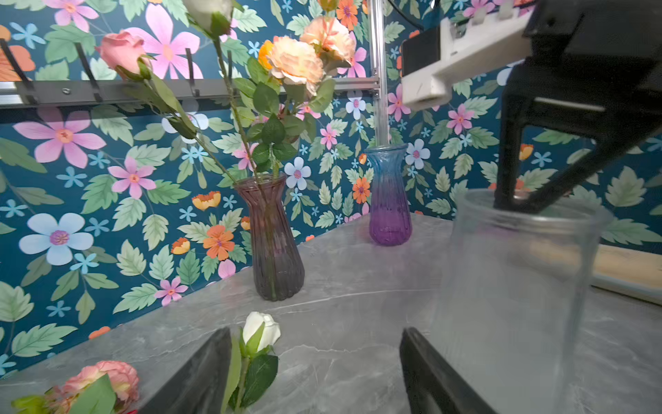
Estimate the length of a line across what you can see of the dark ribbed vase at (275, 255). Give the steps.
Actual span ≈ 22.1 cm
Opposite edges: (258, 175), (285, 299)
Apparent span = √((285 − 258)² + (299 − 175)²) = 127 px
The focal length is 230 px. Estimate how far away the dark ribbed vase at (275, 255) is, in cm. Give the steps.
Depth = focal length × actual span ÷ apparent span = 230 × 22.1 ÷ 127 = 40.0 cm
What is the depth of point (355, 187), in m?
0.805
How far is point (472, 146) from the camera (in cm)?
61.8
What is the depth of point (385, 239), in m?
0.570
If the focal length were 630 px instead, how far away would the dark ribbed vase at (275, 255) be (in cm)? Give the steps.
Depth = focal length × actual span ÷ apparent span = 630 × 22.1 ÷ 127 = 109.6 cm
